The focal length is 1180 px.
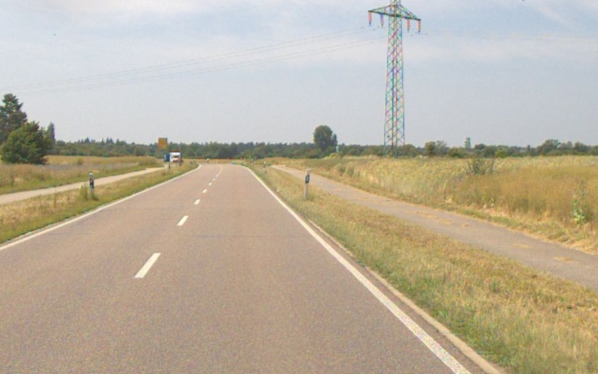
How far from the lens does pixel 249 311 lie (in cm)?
1171

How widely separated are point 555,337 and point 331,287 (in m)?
4.76

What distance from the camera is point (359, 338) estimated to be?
10099 mm

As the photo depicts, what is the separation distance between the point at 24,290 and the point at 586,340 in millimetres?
6661

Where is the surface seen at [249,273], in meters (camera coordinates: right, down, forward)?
(-0.66, 1.08, 15.60)

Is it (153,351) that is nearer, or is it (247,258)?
(153,351)

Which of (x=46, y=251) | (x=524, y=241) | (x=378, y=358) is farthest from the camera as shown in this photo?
(x=524, y=241)

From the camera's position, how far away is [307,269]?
16304 millimetres

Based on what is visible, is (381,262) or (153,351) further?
(381,262)

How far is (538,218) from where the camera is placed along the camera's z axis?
114 ft

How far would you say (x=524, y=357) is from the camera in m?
8.97

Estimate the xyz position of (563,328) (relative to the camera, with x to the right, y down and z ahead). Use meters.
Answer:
(2.33, 1.20, 10.55)

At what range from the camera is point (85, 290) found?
13.6 m

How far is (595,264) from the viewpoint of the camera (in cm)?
2109

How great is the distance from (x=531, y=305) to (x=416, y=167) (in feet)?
156

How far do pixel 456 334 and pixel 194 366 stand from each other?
2.83m

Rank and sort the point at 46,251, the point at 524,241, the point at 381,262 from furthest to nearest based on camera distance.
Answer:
the point at 524,241 → the point at 46,251 → the point at 381,262

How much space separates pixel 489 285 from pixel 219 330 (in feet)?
16.8

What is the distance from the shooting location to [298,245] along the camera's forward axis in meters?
20.5

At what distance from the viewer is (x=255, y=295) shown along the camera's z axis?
13.1 metres

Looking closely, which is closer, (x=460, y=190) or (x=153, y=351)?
(x=153, y=351)

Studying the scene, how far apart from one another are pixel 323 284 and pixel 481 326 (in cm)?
402

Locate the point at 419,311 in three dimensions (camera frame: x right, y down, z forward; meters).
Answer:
(1.22, 1.20, 12.12)
